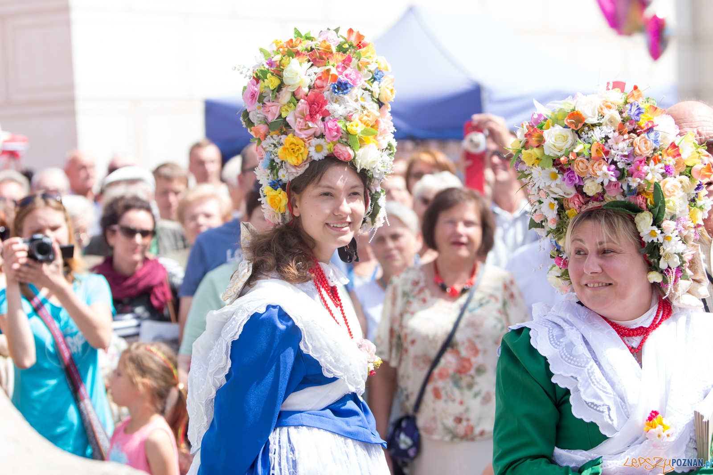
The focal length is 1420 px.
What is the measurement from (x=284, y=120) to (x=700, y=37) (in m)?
21.8

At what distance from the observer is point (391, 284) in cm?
798

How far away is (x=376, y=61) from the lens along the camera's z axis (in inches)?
200

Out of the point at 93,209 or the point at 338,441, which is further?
the point at 93,209

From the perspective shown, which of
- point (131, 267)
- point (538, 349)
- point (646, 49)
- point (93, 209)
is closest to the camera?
point (538, 349)

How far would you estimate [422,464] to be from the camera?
24.2 ft

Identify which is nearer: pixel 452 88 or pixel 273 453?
pixel 273 453

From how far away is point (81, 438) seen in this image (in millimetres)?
6863

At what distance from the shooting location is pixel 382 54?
1500 cm

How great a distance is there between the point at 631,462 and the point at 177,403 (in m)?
3.65

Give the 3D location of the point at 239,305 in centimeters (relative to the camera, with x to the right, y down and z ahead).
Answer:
(-36, 21, 436)

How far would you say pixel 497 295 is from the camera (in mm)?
7660

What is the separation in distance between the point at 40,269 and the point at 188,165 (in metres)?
10.5

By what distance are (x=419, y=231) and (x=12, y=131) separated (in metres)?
7.34

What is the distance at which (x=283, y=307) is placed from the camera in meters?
4.31

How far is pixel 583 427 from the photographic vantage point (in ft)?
13.4

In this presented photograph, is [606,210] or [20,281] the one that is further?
[20,281]

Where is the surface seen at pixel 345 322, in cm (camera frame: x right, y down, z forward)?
(-4, 29, 485)

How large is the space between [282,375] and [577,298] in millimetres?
1035

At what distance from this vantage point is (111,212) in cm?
881

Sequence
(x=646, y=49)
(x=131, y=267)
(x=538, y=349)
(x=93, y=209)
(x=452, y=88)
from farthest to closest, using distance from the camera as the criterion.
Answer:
1. (x=646, y=49)
2. (x=452, y=88)
3. (x=93, y=209)
4. (x=131, y=267)
5. (x=538, y=349)

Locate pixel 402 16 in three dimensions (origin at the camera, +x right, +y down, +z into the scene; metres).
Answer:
(0.51, -2.46, 15.76)

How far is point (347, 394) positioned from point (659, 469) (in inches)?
43.6
